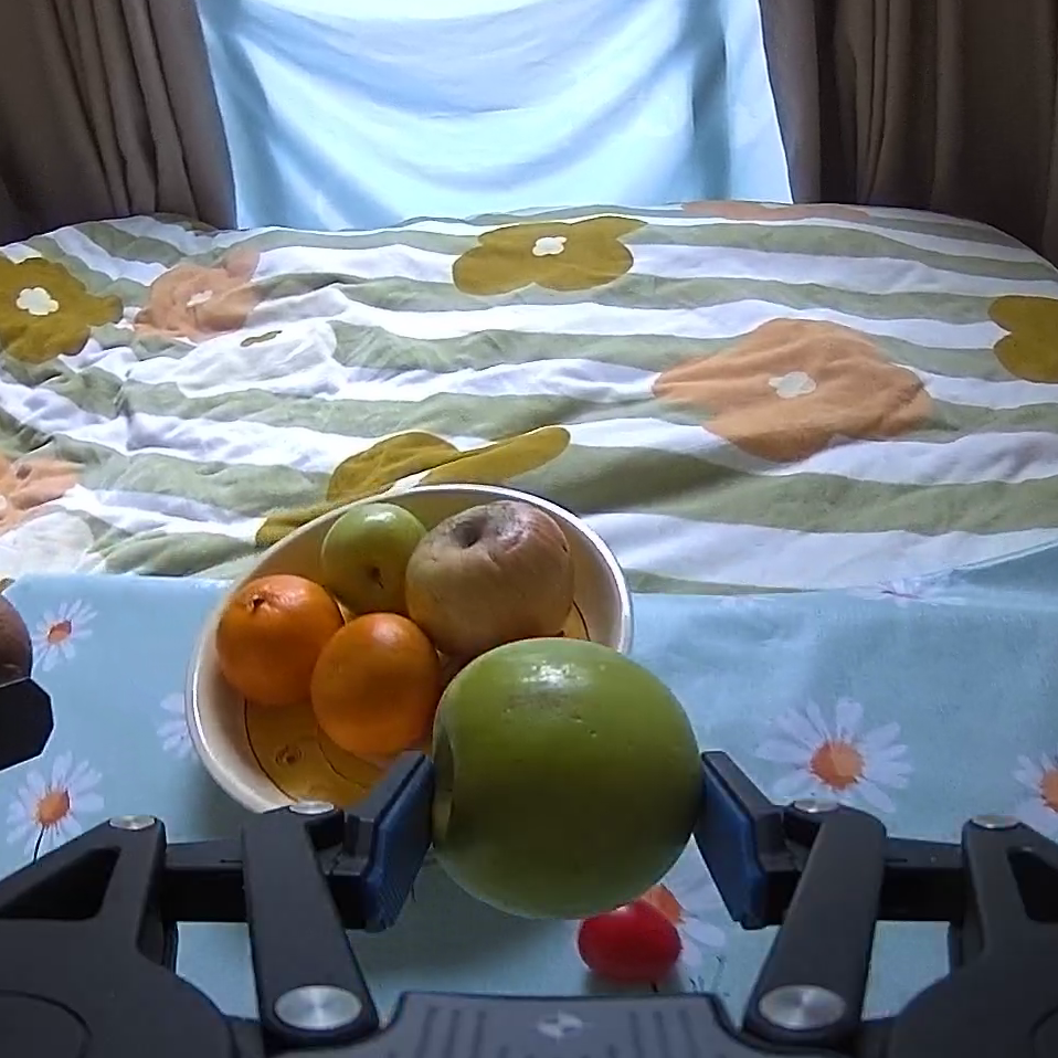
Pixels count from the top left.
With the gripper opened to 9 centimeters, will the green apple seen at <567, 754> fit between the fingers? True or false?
True.
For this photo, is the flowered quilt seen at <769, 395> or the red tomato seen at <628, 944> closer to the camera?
The red tomato.
